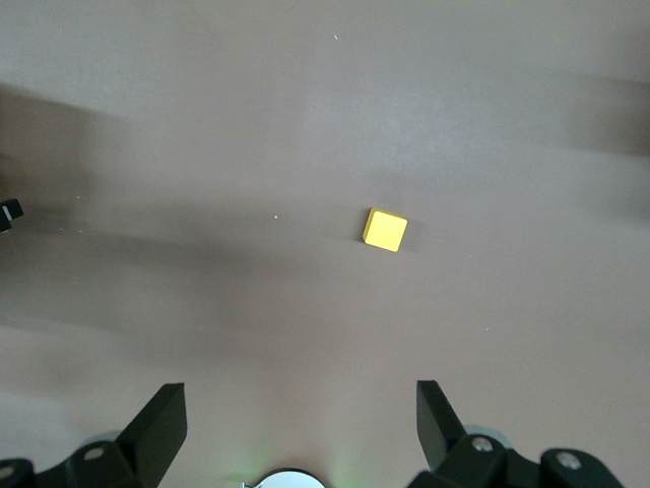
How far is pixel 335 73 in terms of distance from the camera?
56.8cm

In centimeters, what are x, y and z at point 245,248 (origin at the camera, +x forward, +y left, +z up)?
(62.8, 13.1, -0.5)

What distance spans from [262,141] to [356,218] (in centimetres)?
18.4

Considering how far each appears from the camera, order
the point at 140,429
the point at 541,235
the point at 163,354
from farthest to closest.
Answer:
the point at 163,354 > the point at 541,235 > the point at 140,429

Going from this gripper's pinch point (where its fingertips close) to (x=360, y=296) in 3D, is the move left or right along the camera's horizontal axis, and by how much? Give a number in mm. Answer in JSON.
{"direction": "right", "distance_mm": 64}

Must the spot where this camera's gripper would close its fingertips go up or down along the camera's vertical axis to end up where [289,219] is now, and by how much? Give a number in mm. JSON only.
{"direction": "up", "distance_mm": 101}

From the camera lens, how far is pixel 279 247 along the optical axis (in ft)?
2.056

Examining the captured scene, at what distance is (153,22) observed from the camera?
0.558 m

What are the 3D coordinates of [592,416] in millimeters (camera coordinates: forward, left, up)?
(680, -463, -298)

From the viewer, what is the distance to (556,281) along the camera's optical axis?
628mm

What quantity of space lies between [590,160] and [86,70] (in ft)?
2.499

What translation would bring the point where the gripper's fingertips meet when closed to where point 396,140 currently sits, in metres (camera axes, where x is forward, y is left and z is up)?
(0.423, -0.114, 0.216)

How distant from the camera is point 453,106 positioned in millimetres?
574

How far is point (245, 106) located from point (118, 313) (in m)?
0.403

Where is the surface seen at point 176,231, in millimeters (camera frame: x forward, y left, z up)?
(625, 241, 23)

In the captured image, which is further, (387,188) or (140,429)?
(387,188)

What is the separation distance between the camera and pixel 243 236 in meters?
0.624

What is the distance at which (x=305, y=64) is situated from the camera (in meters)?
0.566

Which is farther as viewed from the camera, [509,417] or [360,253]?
[509,417]

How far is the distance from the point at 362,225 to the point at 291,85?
232mm

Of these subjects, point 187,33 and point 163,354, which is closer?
point 187,33

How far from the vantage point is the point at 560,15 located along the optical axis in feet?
1.784

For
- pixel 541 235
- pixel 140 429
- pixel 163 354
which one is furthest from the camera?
pixel 163 354

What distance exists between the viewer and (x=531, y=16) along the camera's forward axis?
54.5 centimetres

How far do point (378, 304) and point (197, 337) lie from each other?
0.309 metres

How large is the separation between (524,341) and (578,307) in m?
0.101

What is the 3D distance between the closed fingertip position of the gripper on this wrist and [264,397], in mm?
570
